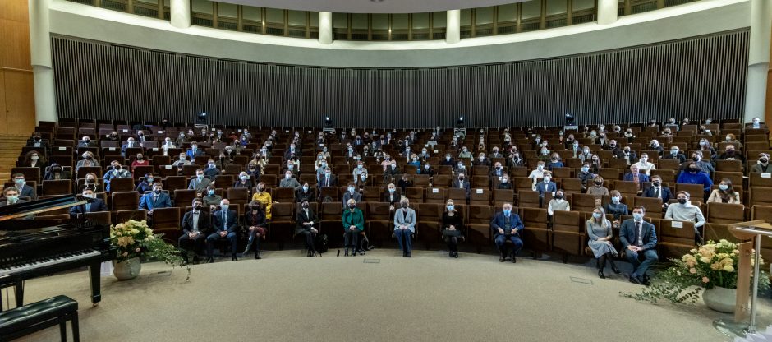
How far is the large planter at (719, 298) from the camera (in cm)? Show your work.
Edge pixels: (702, 299), (736, 299)
True size: about 31.3 cm
Apparent size = 736 - 702 = 34 px
Focal length: about 400 px
Depth = focal length * true size / apparent size = 400 * 31.3 / 34 = 368.2 cm
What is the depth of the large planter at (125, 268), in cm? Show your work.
Edge pixels: (113, 268), (141, 268)
True size: about 31.5 cm
Apparent size = 141 - 113 = 28 px
Depth = focal length * true size / apparent size = 400 * 31.5 / 28 = 450.0 cm
